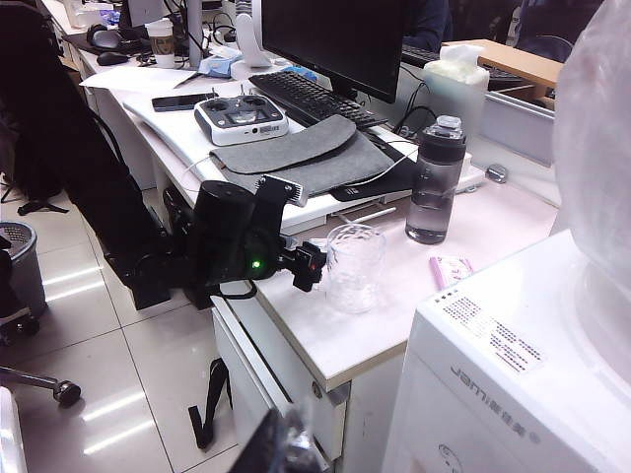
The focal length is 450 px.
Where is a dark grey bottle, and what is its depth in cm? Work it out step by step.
Pixel: (441, 147)
Edge pixels: (423, 243), (448, 116)
Apparent size = √((448 − 423)² + (243 − 116)²) = 129 px
Physical size ≈ 20.7 cm
Depth = focal length × physical size / apparent size = 450 × 20.7 / 129 = 72.2 cm
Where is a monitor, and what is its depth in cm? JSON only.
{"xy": [347, 39], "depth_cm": 95.3}
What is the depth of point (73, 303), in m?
1.690
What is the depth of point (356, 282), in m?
0.598
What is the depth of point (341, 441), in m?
0.626
